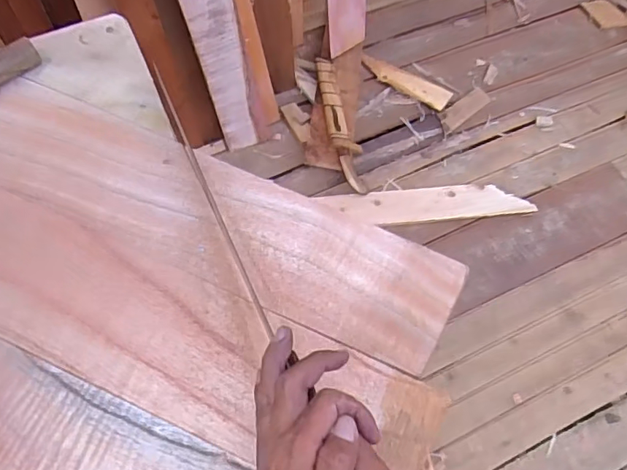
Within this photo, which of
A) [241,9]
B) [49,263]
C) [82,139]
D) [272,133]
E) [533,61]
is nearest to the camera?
[49,263]

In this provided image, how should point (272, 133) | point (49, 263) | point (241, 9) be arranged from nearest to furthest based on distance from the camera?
point (49, 263)
point (241, 9)
point (272, 133)

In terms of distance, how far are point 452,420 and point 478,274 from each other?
1.215ft

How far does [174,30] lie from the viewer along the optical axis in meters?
1.167

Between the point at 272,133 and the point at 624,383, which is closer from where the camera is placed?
the point at 624,383

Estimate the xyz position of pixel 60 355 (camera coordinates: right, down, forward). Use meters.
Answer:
(-0.213, 0.101, 0.431)

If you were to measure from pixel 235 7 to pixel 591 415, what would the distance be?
1230mm

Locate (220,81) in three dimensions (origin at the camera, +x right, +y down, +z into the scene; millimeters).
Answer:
(-229, -377, 1262)

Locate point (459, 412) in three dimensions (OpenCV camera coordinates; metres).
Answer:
(0.334, 0.407, 1.183)

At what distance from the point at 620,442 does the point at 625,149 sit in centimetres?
87.1

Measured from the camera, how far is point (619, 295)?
4.384 feet

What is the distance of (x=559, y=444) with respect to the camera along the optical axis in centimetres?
116.9

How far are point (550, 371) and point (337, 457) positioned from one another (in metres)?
1.122

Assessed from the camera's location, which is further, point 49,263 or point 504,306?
point 504,306

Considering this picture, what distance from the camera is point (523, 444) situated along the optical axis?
115.8 cm

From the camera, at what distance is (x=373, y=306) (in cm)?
47.2

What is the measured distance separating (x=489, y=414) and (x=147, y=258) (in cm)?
98.8

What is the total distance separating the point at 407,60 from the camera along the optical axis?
1631 millimetres

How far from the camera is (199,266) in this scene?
0.474 meters

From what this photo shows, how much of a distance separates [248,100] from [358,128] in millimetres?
342

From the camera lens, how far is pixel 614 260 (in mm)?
1392

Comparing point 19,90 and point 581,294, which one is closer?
point 19,90

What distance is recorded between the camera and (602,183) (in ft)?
4.935
